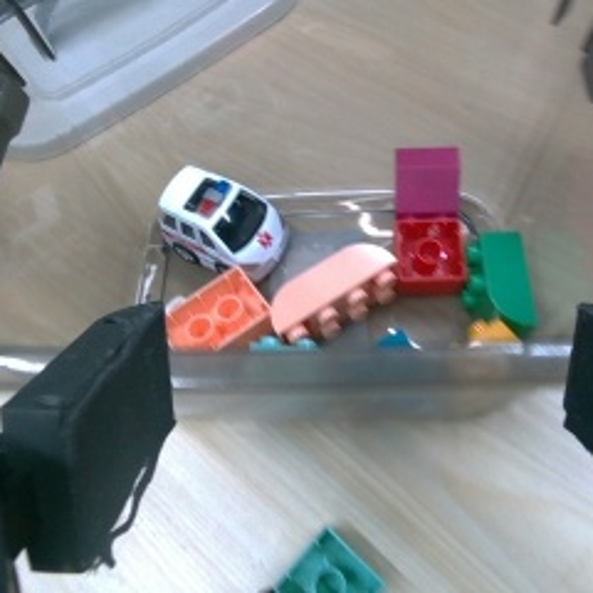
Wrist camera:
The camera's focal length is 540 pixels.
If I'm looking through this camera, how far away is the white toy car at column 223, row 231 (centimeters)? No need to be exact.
26 centimeters
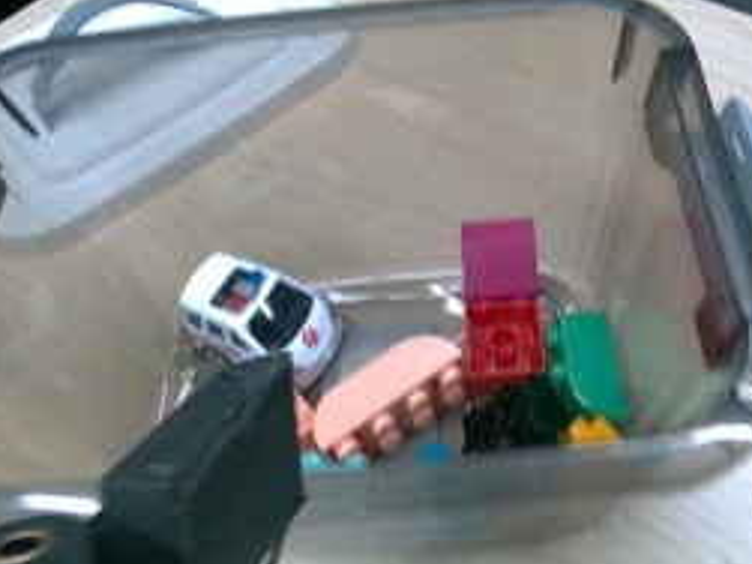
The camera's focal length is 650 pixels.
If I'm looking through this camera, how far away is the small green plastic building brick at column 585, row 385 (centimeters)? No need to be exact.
24 centimeters
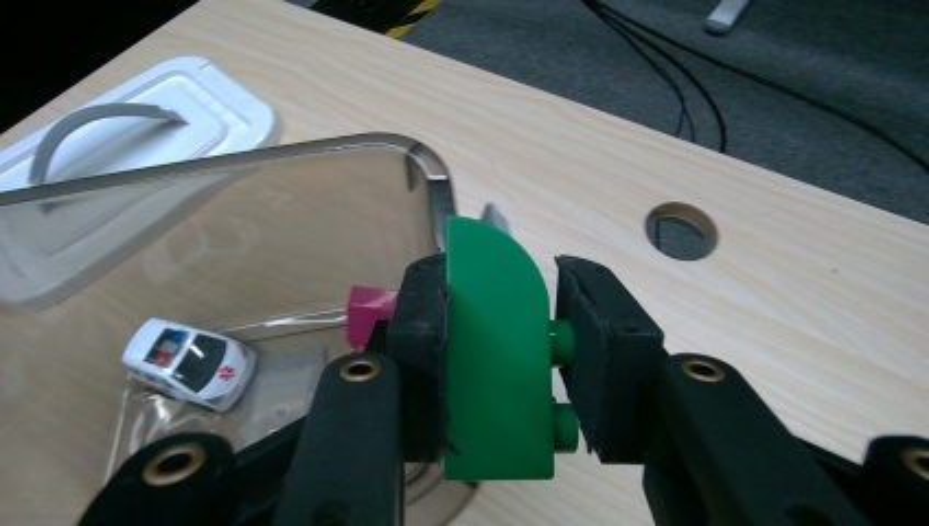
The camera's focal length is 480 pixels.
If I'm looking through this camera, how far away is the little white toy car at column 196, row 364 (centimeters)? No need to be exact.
26 centimeters
